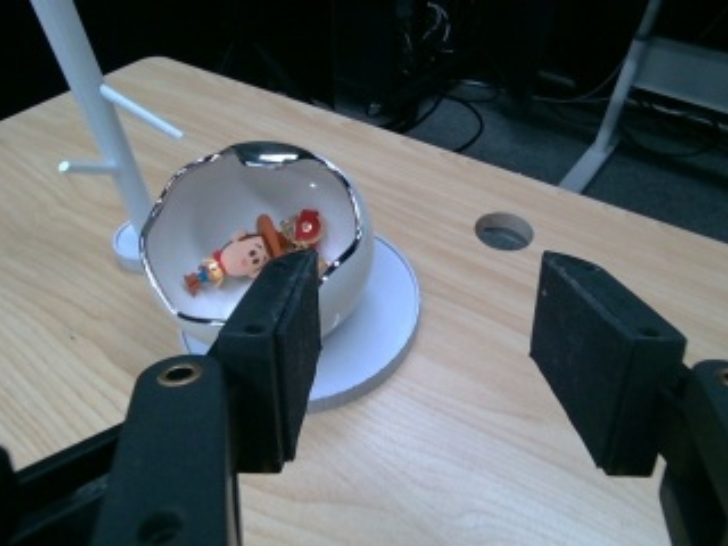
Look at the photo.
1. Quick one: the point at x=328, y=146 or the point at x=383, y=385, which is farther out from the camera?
the point at x=328, y=146
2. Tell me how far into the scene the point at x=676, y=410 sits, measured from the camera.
0.068 m
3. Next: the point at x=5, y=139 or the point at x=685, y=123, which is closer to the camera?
the point at x=5, y=139
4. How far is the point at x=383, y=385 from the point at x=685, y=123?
1.999 m
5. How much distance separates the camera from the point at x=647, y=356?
0.070 m
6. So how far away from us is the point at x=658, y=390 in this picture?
0.071 m
